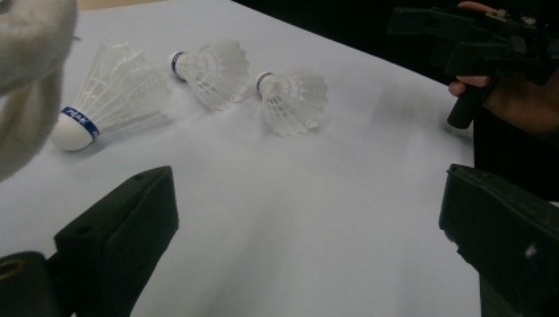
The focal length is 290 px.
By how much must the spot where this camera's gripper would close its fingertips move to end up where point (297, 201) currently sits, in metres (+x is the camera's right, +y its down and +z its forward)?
(0.003, 0.024, 0.090)

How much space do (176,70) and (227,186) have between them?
0.478ft

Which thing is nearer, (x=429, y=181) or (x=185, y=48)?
(x=429, y=181)

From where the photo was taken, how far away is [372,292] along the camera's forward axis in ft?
0.535

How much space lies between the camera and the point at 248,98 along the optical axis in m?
0.291

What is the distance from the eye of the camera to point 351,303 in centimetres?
15.6

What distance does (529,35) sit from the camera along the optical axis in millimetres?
236

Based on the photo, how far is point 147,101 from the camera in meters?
0.212

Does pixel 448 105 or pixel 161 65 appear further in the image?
pixel 448 105

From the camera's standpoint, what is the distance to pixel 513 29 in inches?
9.47

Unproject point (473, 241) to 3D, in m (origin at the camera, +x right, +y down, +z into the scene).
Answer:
(0.049, 0.021, 0.071)

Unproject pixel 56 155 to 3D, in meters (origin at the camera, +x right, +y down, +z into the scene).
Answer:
(-0.147, -0.002, 0.187)

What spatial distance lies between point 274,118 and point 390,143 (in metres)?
0.120

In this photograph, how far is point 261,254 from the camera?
166mm

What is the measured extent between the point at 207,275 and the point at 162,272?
0.075ft

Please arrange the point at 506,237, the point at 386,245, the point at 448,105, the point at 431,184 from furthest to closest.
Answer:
the point at 448,105
the point at 431,184
the point at 386,245
the point at 506,237

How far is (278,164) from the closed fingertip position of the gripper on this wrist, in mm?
115

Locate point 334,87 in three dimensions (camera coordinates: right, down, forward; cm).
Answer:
(6.9, -8.7, 35.4)

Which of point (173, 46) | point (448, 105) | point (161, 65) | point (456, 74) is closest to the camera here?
point (456, 74)

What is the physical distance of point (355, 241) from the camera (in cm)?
18.8

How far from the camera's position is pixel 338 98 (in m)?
0.334

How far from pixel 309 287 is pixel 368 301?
0.113ft

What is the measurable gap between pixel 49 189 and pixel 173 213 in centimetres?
13.3

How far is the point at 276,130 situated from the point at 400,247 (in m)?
0.137

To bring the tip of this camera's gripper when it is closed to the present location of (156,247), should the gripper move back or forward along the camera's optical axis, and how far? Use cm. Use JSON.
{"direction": "back", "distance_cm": 3.5}

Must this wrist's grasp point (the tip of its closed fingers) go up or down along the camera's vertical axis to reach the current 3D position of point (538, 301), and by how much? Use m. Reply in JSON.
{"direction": "down", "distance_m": 0.023}

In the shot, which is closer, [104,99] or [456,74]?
[104,99]
